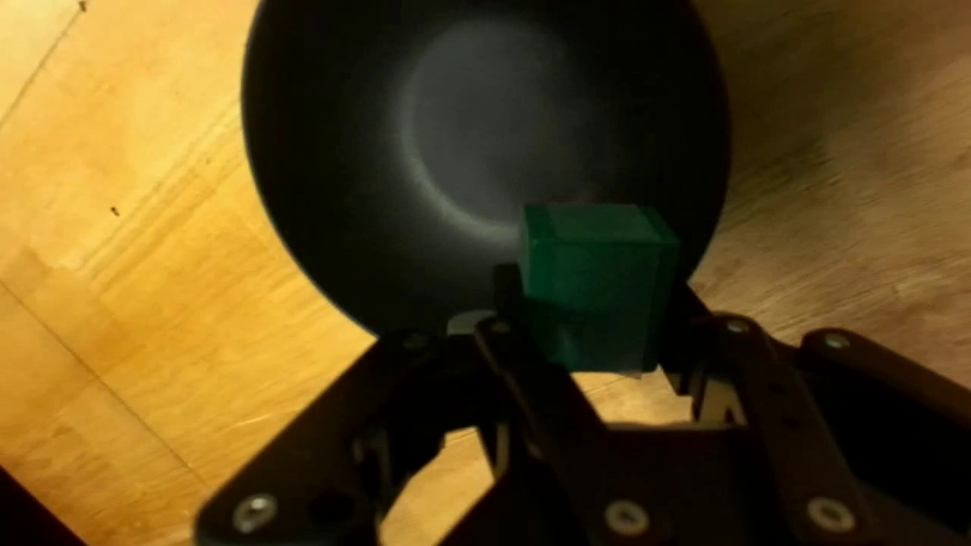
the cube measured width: 3.7 cm
